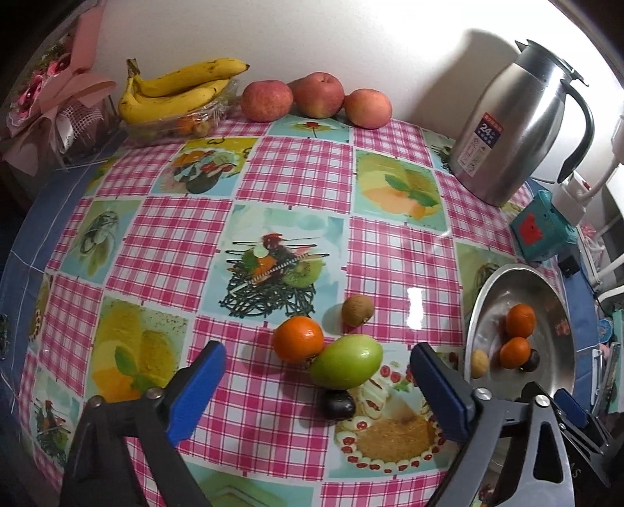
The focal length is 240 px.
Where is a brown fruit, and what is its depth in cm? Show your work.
Pixel: (358, 309)
Opposite edges: (341, 311), (373, 311)
Size in the image = 373 - 341 = 32 px
Physical size: about 2.5 cm
Distance = focal length * physical size / size in the image = 240 * 2.5 / 32 = 18.8 cm
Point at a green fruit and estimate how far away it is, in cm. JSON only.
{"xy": [351, 360], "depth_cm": 15.0}
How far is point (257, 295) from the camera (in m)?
0.199
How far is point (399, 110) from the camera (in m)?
0.333
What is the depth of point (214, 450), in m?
0.140
